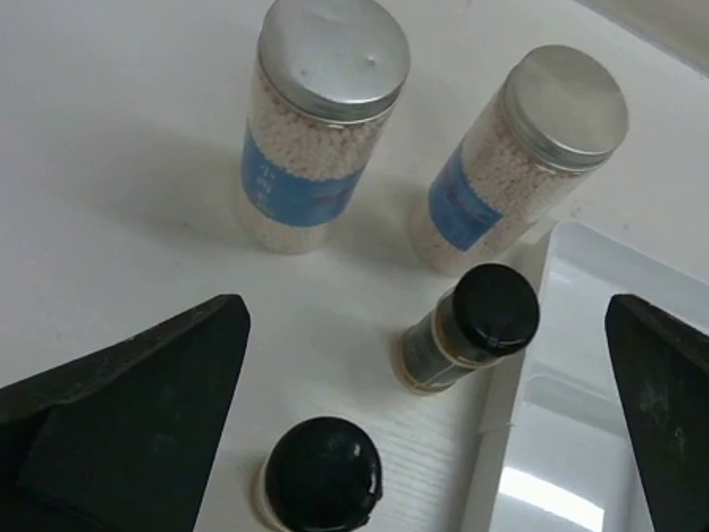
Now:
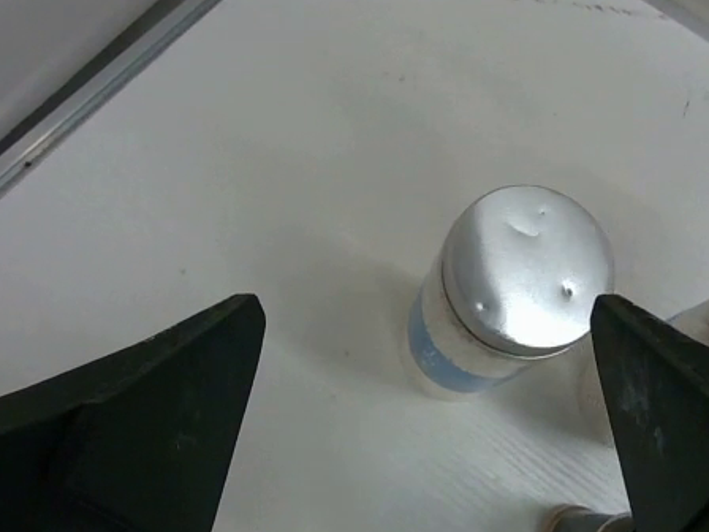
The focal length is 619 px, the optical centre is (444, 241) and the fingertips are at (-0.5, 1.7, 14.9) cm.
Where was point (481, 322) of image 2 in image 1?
[301, 85]
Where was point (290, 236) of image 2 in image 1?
[110, 123]
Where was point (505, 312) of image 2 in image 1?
[320, 76]
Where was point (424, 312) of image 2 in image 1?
[252, 127]
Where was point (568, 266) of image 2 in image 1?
[369, 44]
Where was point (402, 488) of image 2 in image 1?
[261, 335]
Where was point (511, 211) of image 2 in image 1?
[313, 2]
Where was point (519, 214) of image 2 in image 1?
[321, 4]
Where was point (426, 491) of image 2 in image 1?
[284, 335]
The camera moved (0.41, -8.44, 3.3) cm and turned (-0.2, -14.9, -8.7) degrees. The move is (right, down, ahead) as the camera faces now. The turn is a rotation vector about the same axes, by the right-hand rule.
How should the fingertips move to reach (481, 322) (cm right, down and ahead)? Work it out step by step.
Same point in image 1: (301, 85)
Lens distortion: small
With the camera's turn undone = (301, 85) rotated by (0.2, 14.9, 8.7) degrees = (489, 79)
Disparity in y = 79 − 322 = -243 px
Pixels from centre = 79 − 241 = -162 px
Depth = (focal length × move down − pixels from centre × move ahead) ÷ disparity = (619 × (-8.44) − (-162) × 3.3) ÷ (-243) = (-5224.36 − (-534.6)) ÷ (-243) = -4689.76 ÷ (-243) = 19.3 cm
Right of the camera = (x − centre x) × depth ÷ focal length = (481 − 444) × 19.3 ÷ 619 = 1.2 cm
Down from the camera = (y − centre y) × depth ÷ focal length = (322 − 241) × 19.3 ÷ 619 = 2.5 cm
Offset = (right, down, depth) − fingertips = (1.2, 2.5, 19.3) − (-0.5, 1.7, 14.9) = (1.7, 0.8, 4.4) cm
Between the fingers? no
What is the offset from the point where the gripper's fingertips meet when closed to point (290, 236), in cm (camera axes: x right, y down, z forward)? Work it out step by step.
Same point in image 1: (110, 123)
Lens distortion: small
With the camera's turn undone = (110, 123) rotated by (0.2, 14.9, 8.7) degrees = (314, 99)
Disparity in y = 99 − 236 = -137 px
Pixels from centre = 99 − 241 = -142 px
Depth = (focal length × move down − pixels from centre × move ahead) ÷ disparity = (619 × (-8.44) − (-142) × 3.3) ÷ (-137) = (-5224.36 − (-468.6)) ÷ (-137) = -4755.76 ÷ (-137) = 34.7 cm
Right of the camera = (x − centre x) × depth ÷ focal length = (290 − 444) × 34.7 ÷ 619 = -8.6 cm
Down from the camera = (y − centre y) × depth ÷ focal length = (236 − 241) × 34.7 ÷ 619 = -0.3 cm
Offset = (right, down, depth) − fingertips = (-8.6, -0.3, 34.7) − (-0.5, 1.7, 14.9) = (-8.1, -2.0, 19.8) cm
Between the fingers? no
